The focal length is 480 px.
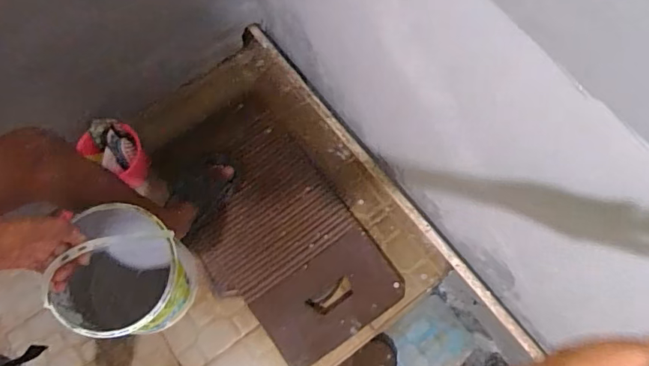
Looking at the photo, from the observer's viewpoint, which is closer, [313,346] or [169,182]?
[313,346]

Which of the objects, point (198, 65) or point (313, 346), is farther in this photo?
point (198, 65)

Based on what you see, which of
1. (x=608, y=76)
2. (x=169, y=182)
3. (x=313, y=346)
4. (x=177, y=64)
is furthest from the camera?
(x=177, y=64)

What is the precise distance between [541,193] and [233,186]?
0.77 metres

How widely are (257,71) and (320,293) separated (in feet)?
2.06

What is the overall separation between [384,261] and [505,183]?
0.50 meters

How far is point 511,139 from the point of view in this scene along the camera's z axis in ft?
2.08

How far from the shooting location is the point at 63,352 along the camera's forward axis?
1354 mm

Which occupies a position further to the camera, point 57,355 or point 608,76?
point 57,355

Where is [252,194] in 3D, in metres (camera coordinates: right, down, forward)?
(-0.181, 0.029, 1.228)

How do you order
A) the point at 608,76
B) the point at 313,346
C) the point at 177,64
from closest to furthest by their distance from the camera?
the point at 608,76 → the point at 313,346 → the point at 177,64

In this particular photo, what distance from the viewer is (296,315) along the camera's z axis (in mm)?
1125

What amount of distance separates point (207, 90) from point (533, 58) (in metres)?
1.02

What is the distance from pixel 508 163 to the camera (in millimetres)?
673

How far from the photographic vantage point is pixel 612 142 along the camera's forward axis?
1.584 ft

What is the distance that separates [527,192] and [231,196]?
2.454 feet

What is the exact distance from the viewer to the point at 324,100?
120.6cm

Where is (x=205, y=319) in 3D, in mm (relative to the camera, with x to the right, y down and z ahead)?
(-281, 323, 1145)

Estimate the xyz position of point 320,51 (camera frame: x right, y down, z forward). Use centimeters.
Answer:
(-1.0, -30.6, 112.8)

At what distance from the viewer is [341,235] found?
46.57 inches

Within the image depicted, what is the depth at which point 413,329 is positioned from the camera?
132.6 cm

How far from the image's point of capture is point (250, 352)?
1.11m

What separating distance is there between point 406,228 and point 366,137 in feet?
0.82
